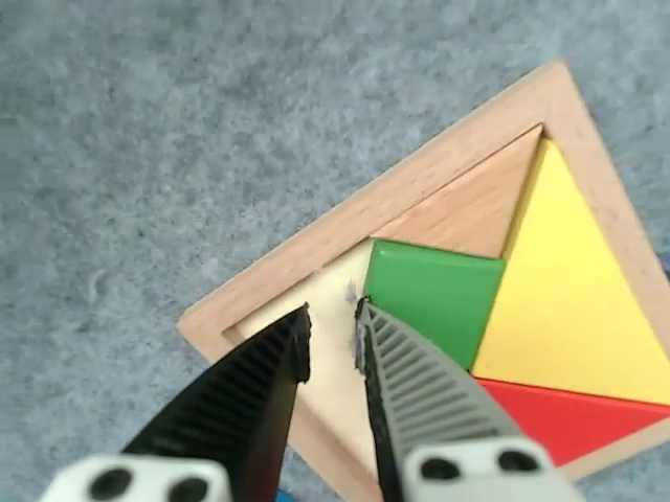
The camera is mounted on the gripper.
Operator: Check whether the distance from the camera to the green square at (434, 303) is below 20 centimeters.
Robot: Yes
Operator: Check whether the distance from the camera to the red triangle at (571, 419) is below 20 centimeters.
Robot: Yes
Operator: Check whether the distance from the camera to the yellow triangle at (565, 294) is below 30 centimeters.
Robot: Yes
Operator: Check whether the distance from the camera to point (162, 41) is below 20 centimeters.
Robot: Yes
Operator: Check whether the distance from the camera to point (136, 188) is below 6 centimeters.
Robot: No
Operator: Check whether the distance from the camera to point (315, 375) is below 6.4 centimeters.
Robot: No
